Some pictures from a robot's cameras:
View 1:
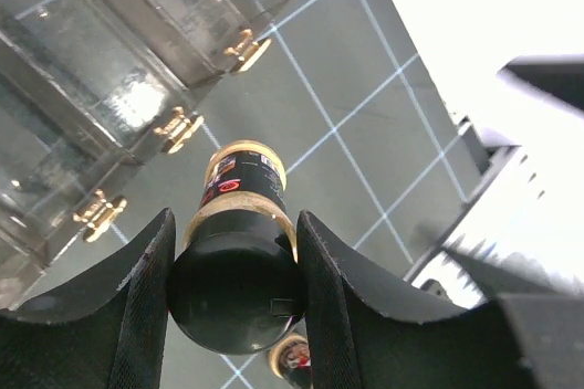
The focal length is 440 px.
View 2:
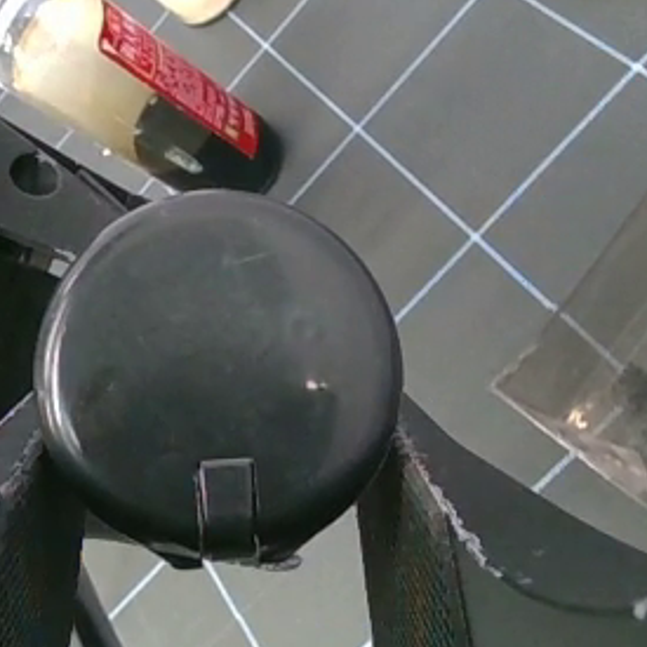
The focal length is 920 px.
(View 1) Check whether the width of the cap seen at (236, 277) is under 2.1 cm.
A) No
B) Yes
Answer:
A
